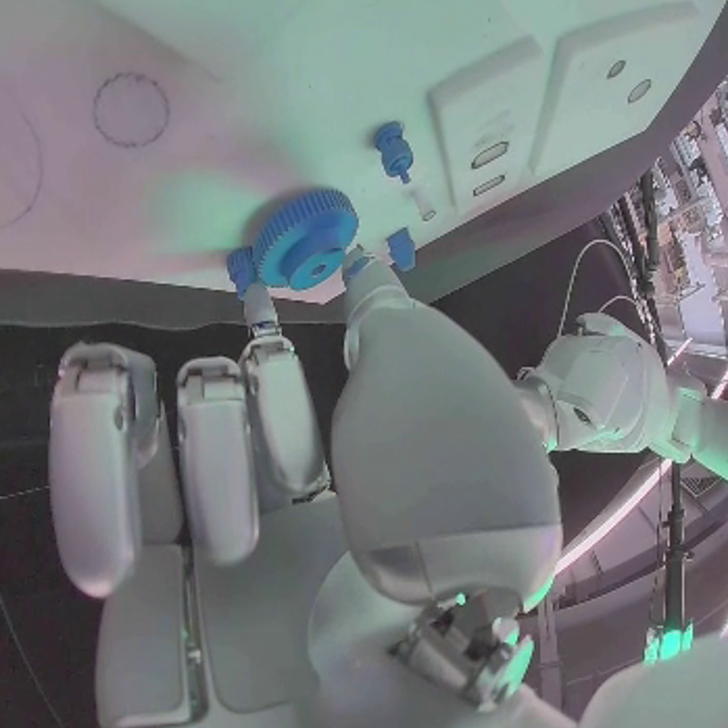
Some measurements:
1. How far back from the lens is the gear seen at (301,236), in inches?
around 5.1in
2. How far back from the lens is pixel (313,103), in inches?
around 3.1in
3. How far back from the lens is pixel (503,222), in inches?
around 11.5in
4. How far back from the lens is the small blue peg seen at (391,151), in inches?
around 4.1in
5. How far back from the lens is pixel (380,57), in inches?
around 2.8in
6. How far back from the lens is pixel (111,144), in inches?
around 2.1in
